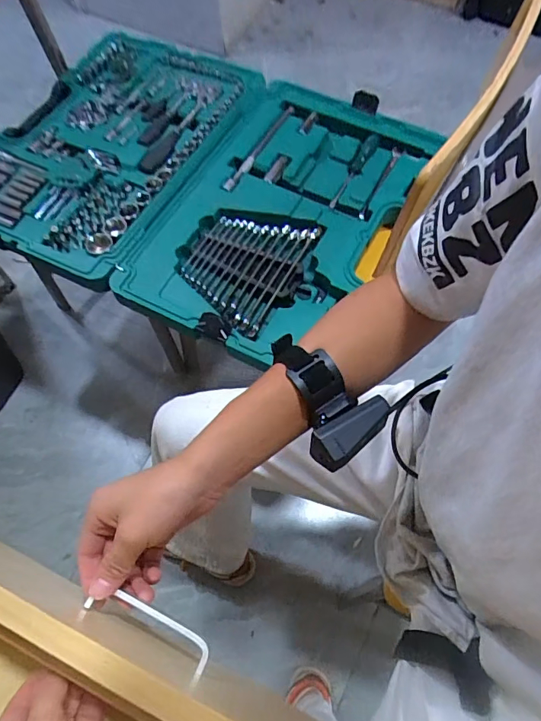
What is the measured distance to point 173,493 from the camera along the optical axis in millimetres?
324

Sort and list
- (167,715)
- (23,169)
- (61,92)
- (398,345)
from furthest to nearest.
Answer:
(61,92) → (23,169) → (398,345) → (167,715)

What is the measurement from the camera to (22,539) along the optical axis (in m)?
0.957

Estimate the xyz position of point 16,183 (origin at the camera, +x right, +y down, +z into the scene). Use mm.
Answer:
(-431, -294, 816)

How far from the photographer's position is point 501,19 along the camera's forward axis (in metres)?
1.679

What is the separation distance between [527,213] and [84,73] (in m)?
0.966

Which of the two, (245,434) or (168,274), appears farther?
(168,274)

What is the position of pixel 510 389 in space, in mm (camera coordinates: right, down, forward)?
(137, 18, 262)

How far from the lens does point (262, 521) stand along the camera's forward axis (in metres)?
0.962

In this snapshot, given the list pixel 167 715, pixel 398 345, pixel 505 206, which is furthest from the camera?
pixel 398 345

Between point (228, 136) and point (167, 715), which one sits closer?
point (167, 715)

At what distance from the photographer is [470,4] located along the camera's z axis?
1.555 meters

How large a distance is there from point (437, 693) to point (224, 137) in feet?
2.863

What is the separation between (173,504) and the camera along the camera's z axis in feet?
1.063

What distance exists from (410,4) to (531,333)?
180.4cm

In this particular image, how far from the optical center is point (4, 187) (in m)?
0.812

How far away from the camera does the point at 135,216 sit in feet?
2.559

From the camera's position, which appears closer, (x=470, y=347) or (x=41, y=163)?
(x=470, y=347)

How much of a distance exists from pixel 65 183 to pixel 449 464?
771 millimetres

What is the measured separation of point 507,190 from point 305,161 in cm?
60.6

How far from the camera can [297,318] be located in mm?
707

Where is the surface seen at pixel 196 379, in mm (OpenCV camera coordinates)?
(-187, 53, 1155)

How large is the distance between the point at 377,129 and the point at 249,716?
0.874 meters
